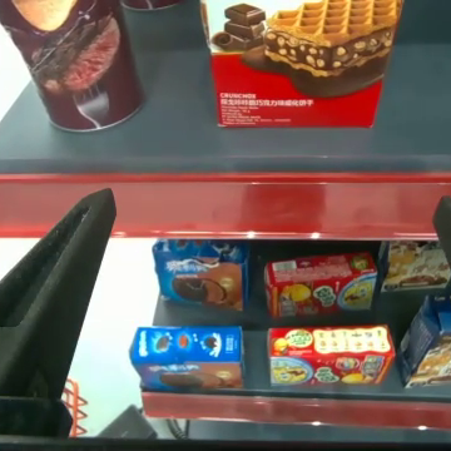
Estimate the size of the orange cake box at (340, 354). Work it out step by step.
Real size: about 14.9 cm
Endpoints: (270, 356), (394, 353)
Apparent size = sqrt((394 - 270)^2 + (356 - 353)^2) = 124 px
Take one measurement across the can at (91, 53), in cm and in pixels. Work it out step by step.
Real size: about 5.8 cm
Endpoints: (29, 68), (129, 45)
Apparent size = sqrt((129 - 29)^2 + (68 - 45)^2) = 103 px
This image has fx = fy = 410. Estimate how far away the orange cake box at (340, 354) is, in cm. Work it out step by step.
Distance from the camera = focal length * real size / apparent size = 410 * 14.9 / 124 = 49.3 cm
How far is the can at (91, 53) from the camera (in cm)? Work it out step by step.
Distance from the camera = focal length * real size / apparent size = 410 * 5.8 / 103 = 23.1 cm
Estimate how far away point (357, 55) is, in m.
0.218
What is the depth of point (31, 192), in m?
0.242
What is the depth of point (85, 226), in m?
0.104
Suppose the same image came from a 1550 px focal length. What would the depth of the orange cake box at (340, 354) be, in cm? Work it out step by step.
Distance from the camera = focal length * real size / apparent size = 1550 * 14.9 / 124 = 186.2 cm
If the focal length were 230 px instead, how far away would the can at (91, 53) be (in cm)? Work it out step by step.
Distance from the camera = focal length * real size / apparent size = 230 * 5.8 / 103 = 13.0 cm
